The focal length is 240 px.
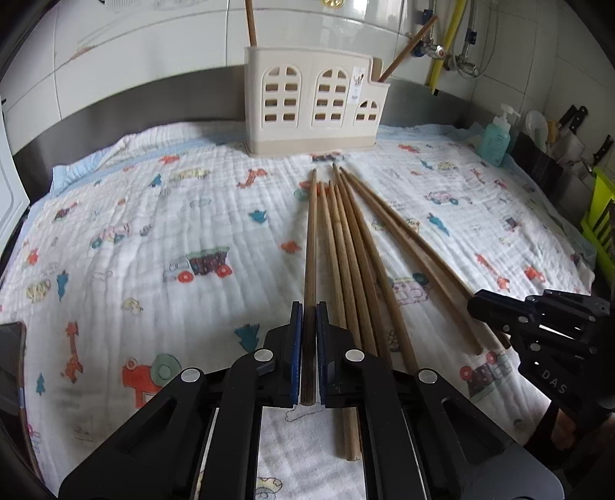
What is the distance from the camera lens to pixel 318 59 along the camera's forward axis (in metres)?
0.201

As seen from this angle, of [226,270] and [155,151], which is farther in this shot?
[155,151]

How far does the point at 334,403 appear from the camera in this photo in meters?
0.065

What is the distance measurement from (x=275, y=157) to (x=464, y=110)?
0.582 metres

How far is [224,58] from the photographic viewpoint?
27.3 cm

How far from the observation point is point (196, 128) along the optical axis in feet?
0.990

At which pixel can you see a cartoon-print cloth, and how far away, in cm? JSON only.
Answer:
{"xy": [154, 239], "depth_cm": 17.2}

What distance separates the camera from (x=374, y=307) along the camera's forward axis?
0.480 ft

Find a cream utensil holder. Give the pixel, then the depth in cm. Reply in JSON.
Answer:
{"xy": [313, 102], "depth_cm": 24.4}

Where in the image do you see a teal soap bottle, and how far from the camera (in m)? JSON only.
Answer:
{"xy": [498, 139], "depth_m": 0.372}

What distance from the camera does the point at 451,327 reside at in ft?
0.467

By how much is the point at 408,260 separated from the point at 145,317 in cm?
20.2

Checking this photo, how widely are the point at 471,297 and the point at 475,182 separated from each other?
0.268 metres

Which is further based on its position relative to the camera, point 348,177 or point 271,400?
point 348,177

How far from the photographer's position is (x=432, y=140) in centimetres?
42.1

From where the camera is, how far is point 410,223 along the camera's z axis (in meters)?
0.213

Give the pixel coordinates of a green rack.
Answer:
(602, 219)

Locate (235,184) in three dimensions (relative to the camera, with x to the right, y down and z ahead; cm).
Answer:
(-7.8, -6.6, 23.2)

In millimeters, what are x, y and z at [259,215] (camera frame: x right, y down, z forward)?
(-44, -29, 202)

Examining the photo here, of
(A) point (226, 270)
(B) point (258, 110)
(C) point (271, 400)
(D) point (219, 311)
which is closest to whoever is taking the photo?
(C) point (271, 400)

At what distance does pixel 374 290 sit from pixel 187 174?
0.236 metres
